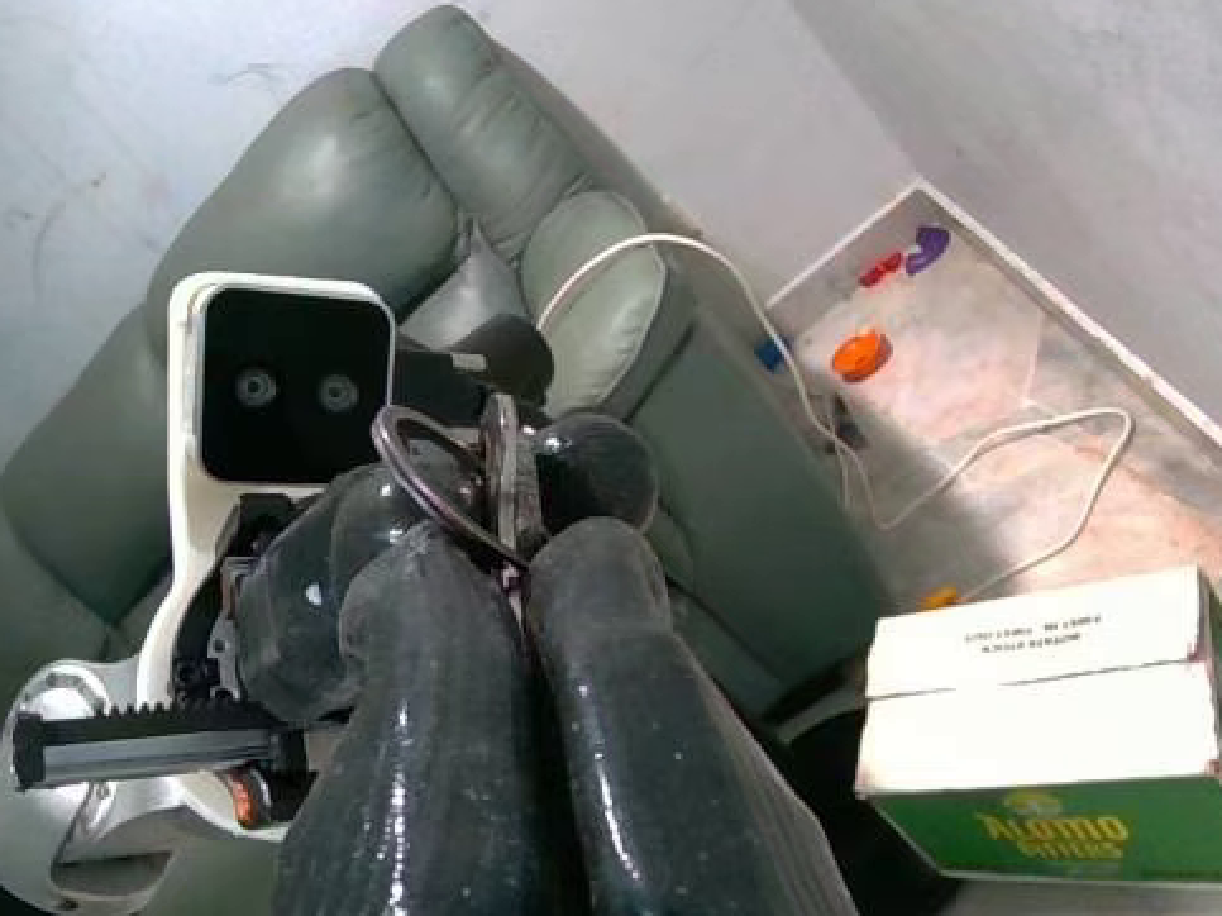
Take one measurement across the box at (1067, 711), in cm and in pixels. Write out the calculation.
Real size ≈ 23.3 cm
Opposite edges: (1067, 590), (1067, 879)
Apparent size = 879 - 590 = 289 px
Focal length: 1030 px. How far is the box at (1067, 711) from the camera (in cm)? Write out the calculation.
Distance = focal length × real size / apparent size = 1030 × 23.3 / 289 = 83.0 cm
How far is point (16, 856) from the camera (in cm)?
29.2
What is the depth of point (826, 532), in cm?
97.5
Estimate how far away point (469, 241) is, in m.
1.19
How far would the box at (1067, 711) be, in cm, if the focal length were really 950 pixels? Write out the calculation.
Distance = focal length × real size / apparent size = 950 × 23.3 / 289 = 76.6 cm
